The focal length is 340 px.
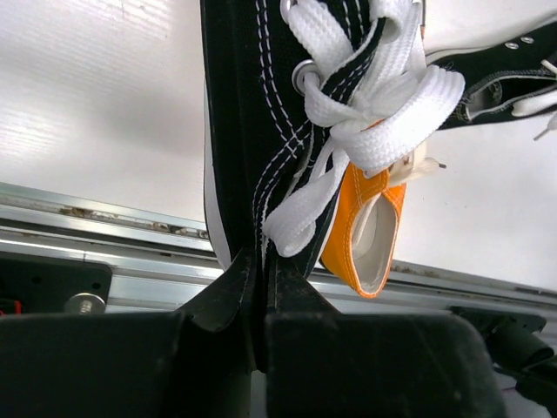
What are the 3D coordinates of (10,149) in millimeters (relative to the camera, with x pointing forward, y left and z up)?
(218, 175, 42)

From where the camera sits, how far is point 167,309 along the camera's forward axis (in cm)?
30.3

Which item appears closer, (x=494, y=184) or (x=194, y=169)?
(x=194, y=169)

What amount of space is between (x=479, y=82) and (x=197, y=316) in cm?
25.9

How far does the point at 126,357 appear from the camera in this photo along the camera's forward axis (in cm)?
3.2

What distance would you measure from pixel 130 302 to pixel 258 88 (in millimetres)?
241

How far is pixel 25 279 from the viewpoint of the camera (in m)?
0.250

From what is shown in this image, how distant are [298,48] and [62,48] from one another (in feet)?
0.582

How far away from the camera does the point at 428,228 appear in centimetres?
37.0

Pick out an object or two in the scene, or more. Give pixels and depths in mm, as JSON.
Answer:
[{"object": "orange sneaker", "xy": [370, 228], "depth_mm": 284}, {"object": "black sneaker", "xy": [260, 131], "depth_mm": 122}]

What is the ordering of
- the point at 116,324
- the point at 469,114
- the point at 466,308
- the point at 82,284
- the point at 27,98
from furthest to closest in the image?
the point at 466,308 > the point at 82,284 > the point at 469,114 > the point at 27,98 > the point at 116,324

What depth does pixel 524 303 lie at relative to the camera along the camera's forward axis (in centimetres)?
49.2

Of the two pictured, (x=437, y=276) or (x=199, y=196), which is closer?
(x=199, y=196)

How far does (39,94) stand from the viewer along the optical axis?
0.698ft

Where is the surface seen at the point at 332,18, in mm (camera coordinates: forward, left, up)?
(104, -16, 60)

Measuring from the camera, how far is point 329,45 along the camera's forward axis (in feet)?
0.346

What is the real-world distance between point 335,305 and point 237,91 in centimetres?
29.3

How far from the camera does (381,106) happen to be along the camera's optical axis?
0.105 m
